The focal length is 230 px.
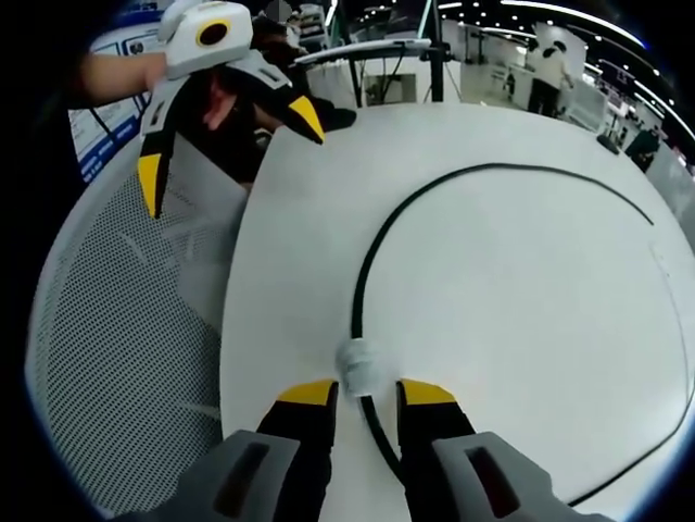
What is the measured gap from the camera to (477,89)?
2784mm

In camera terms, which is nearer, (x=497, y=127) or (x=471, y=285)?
(x=471, y=285)

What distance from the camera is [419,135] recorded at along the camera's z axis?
286 mm

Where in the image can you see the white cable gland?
[357, 364]

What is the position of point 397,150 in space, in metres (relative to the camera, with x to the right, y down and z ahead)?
(0.051, -0.154, 0.264)

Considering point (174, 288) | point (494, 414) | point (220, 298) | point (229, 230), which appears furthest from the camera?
point (229, 230)

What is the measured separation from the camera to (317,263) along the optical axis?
0.594 ft

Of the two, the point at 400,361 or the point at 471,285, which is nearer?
the point at 400,361

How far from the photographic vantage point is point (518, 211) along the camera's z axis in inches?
7.30

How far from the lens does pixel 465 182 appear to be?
8.51 inches

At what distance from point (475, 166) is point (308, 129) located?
7.35 inches

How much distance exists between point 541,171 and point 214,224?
1.393 feet

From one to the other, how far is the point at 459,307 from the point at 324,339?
0.309 feet

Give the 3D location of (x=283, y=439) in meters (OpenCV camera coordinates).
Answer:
(-0.023, 0.052, 0.054)

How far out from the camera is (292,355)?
0.467ft

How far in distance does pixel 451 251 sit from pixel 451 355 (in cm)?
8.1

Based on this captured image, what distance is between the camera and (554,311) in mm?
127

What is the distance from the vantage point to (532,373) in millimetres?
109
